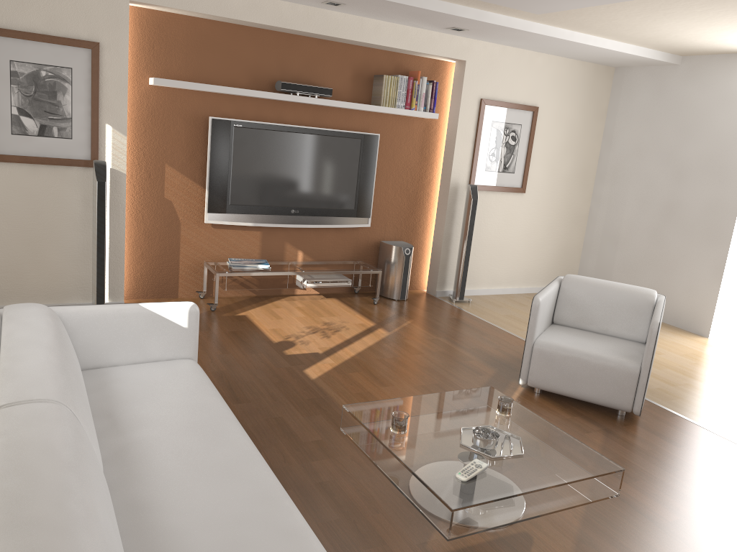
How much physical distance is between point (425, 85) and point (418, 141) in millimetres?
565

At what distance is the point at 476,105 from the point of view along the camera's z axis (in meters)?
6.18

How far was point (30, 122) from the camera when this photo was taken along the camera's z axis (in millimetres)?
4464

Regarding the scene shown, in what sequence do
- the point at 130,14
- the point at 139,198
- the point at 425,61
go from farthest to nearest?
the point at 425,61
the point at 139,198
the point at 130,14

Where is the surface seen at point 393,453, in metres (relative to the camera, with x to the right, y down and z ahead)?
(0.10, 0.73, 2.63)

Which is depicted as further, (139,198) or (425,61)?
(425,61)

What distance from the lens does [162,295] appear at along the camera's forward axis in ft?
17.9

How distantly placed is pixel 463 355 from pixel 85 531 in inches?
146

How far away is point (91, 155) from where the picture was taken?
4683 millimetres

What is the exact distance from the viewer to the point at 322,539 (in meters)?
2.51

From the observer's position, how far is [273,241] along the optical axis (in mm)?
5815

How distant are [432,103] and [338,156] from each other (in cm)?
106

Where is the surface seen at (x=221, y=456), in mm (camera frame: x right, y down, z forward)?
(-533, 653, 2310)

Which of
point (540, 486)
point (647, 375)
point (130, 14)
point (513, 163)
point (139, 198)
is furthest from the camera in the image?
point (513, 163)

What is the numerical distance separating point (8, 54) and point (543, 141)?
16.0ft

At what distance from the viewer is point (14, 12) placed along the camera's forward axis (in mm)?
4268

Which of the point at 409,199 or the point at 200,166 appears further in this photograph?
the point at 409,199

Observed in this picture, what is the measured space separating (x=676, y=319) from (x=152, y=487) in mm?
5658

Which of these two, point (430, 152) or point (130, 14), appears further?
point (430, 152)

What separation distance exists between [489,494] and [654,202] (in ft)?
16.6

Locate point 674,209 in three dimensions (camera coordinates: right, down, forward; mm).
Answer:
(3028, -658, 6311)

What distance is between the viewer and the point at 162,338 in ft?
10.2

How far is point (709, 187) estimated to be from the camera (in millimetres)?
5993
